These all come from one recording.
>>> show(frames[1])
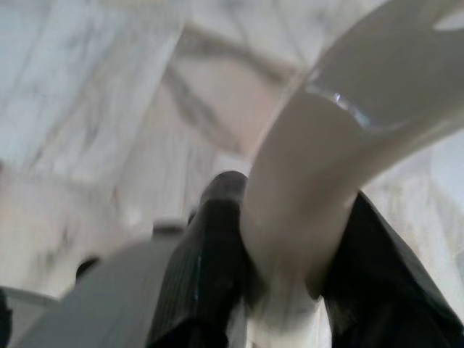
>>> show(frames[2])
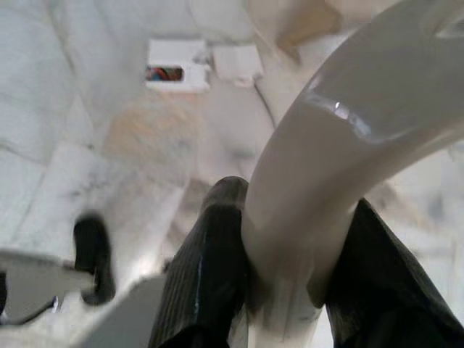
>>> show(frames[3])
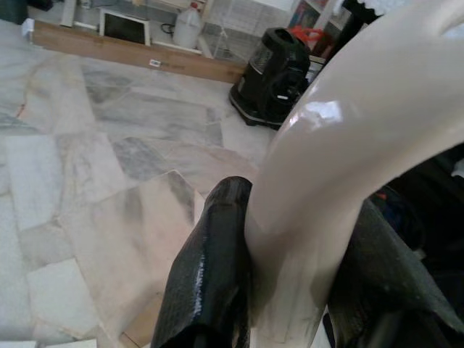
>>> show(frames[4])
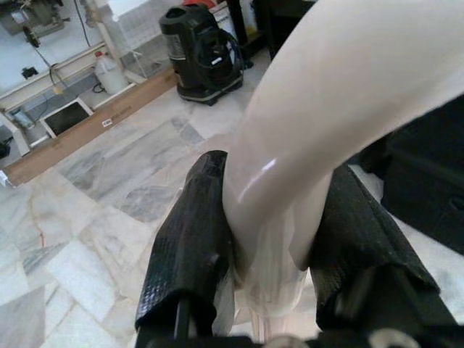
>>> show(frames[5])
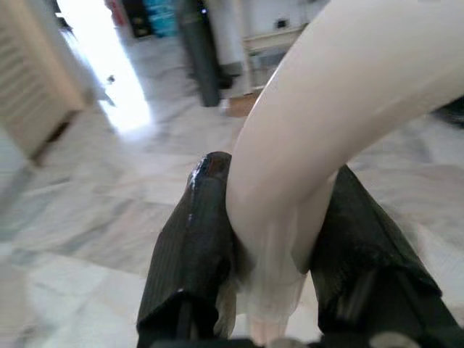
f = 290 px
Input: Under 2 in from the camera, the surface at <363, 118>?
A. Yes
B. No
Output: B
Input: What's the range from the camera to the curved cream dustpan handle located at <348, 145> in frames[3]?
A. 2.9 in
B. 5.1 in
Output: A
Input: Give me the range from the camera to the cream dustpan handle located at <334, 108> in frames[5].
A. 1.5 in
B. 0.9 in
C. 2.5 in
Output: C
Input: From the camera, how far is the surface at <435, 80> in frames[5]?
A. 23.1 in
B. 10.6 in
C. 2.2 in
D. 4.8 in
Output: C
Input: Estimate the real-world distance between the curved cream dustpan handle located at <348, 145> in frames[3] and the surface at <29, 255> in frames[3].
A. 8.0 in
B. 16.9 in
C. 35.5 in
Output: C
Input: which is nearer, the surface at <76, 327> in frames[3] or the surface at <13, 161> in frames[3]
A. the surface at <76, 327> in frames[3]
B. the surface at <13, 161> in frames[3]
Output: A
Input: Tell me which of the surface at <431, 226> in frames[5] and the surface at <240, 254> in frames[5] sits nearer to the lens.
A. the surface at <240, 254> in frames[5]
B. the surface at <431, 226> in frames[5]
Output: A
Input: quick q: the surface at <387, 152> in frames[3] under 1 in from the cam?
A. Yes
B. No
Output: B
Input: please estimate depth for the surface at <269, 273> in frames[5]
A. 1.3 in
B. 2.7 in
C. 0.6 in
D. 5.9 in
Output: B
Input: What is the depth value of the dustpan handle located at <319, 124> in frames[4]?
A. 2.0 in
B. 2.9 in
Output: B
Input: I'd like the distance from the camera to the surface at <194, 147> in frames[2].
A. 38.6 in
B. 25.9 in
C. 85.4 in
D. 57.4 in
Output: B
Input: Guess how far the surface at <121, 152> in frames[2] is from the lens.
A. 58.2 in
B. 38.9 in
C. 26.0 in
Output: C
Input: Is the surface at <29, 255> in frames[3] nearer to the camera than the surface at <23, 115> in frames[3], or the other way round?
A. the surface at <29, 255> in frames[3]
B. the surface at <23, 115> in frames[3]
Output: A
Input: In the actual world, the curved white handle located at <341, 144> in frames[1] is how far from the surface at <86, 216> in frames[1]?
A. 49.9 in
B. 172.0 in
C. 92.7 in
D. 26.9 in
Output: D
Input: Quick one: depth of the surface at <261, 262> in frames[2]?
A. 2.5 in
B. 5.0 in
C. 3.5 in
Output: A
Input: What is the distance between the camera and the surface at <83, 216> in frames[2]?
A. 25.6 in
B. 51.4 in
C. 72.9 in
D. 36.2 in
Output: A
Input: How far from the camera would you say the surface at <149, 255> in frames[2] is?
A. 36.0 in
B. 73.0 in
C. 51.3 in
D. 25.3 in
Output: D
